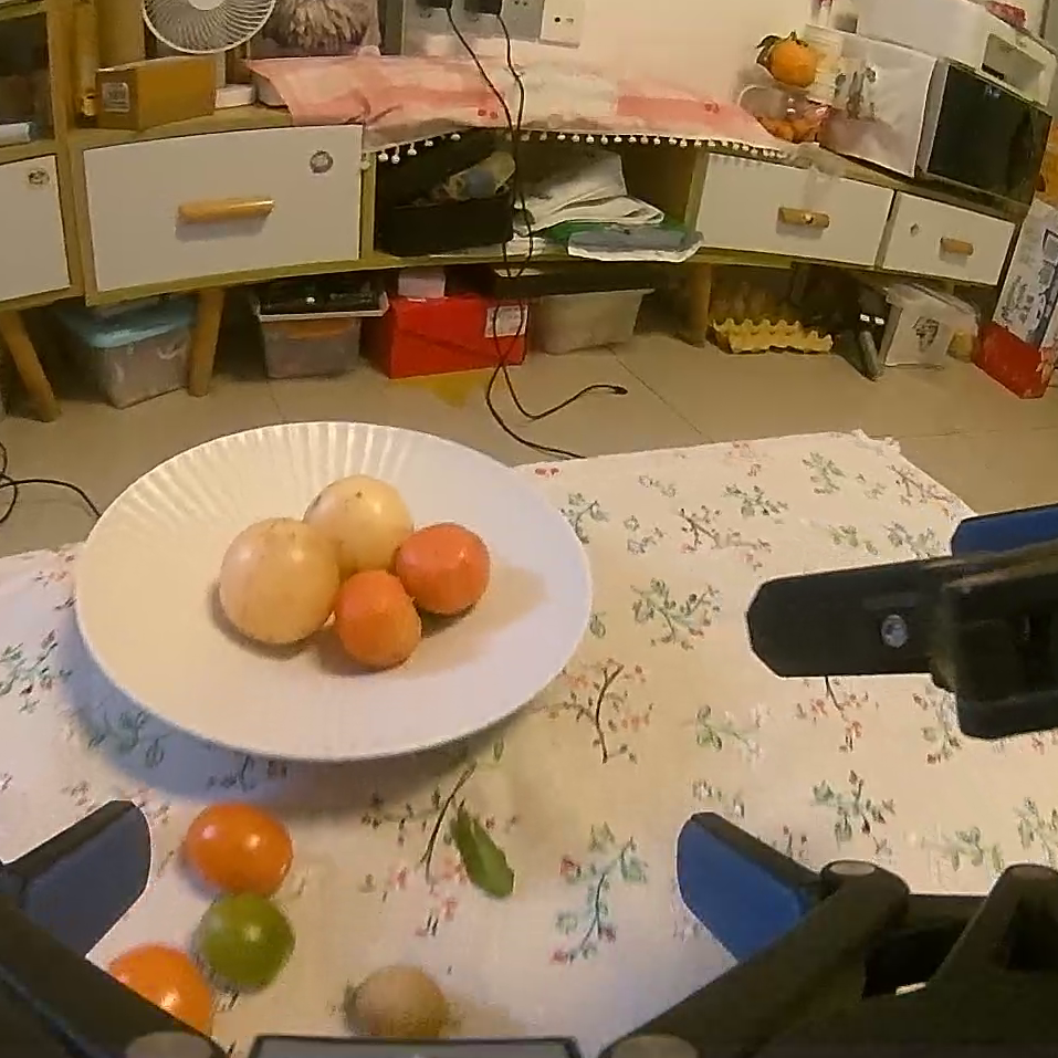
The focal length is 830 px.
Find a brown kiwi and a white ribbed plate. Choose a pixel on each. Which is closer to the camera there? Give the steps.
Brown kiwi: at (399, 1002), depth: about 22.2 cm
White ribbed plate: at (152, 630), depth: about 31.4 cm
Compare the depths: 22.2 < 31.4
Closer: brown kiwi
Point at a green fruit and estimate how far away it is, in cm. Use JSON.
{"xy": [247, 939], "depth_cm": 23.3}
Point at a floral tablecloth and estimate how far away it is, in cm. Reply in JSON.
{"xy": [771, 774], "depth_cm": 30.8}
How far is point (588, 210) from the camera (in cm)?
110.8
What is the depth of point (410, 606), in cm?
32.3
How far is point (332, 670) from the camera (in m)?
0.334
